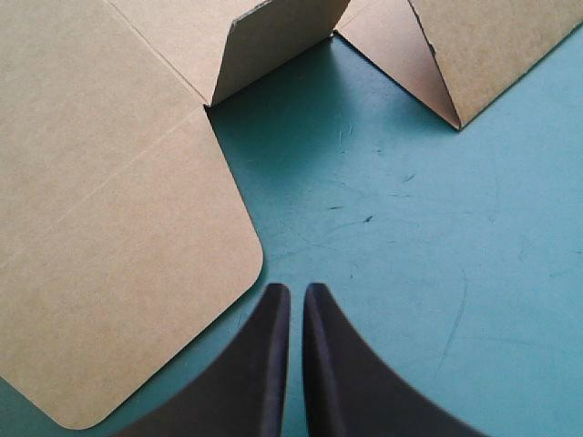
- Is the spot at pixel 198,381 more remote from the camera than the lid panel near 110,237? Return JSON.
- {"result": false}
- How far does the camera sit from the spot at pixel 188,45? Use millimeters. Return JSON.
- {"result_mm": 285}
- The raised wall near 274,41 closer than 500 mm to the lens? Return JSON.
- {"result": true}
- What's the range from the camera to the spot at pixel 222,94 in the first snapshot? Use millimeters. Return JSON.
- {"result_mm": 256}
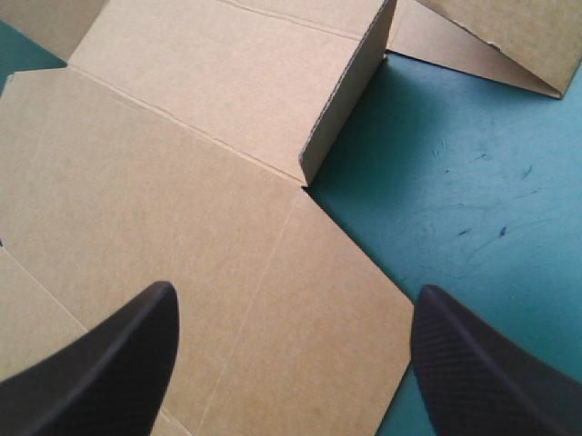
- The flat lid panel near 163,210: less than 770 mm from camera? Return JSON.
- {"result": true}
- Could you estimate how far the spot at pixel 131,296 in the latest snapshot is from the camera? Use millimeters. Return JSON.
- {"result_mm": 333}
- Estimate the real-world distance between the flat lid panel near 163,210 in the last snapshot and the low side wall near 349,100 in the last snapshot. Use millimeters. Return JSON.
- {"result_mm": 163}
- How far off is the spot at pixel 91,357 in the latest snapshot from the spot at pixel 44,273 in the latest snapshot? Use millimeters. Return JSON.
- {"result_mm": 346}
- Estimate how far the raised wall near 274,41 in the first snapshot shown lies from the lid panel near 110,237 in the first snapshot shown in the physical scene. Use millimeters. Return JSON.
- {"result_mm": 132}
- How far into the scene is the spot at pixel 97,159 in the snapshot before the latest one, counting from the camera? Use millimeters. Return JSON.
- {"result_mm": 256}
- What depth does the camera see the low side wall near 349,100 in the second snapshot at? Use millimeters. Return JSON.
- {"result_mm": 252}
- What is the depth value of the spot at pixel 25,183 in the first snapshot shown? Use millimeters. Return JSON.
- {"result_mm": 252}
